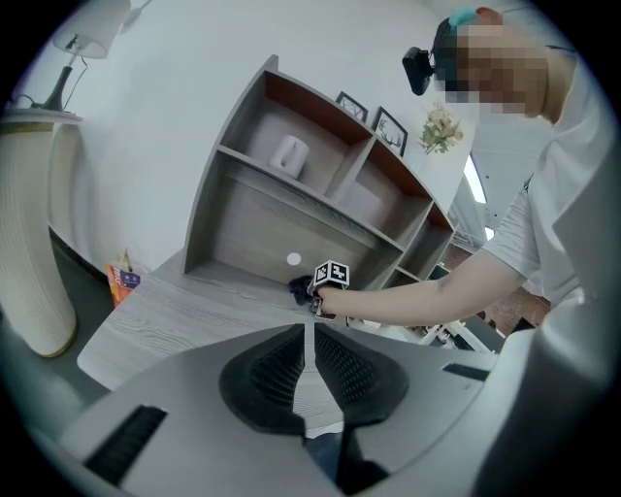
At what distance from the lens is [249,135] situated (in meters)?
0.349

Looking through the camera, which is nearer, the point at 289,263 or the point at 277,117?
the point at 277,117

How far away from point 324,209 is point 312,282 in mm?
245

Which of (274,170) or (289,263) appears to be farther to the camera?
(289,263)

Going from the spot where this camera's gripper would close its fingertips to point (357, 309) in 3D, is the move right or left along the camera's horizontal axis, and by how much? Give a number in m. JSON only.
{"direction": "right", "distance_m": 0.105}

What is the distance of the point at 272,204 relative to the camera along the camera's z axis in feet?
1.453

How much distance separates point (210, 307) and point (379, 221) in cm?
63.6

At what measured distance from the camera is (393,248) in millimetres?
518

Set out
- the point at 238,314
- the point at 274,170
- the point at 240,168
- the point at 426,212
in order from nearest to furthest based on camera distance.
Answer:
1. the point at 274,170
2. the point at 238,314
3. the point at 240,168
4. the point at 426,212

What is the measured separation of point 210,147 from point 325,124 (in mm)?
352

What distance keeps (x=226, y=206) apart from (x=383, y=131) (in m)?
0.584

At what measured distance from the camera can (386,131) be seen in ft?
1.306

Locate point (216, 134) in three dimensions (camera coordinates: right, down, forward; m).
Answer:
(-0.280, -0.339, 0.323)

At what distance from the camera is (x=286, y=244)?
50.7cm

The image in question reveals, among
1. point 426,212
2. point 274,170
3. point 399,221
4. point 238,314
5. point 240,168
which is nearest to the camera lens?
point 274,170

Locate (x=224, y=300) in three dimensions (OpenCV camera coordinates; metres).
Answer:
(-0.229, 0.138, 0.342)

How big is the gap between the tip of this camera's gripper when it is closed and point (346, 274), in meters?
0.330

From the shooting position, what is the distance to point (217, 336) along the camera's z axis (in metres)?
0.252

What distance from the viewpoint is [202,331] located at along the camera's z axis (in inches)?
9.45

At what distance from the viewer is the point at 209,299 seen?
0.315 metres

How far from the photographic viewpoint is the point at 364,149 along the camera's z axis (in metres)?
0.323

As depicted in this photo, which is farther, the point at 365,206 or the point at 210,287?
the point at 365,206

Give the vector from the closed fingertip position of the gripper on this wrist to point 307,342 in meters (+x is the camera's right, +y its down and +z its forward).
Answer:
(-0.020, 0.207, 0.254)

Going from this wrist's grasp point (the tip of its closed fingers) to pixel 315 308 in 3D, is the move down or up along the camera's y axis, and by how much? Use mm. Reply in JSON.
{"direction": "down", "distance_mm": 136}

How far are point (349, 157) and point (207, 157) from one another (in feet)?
1.409

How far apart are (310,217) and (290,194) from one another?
4.03 inches

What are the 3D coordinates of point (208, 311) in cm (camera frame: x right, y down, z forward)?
(-24.3, 14.8, 28.7)
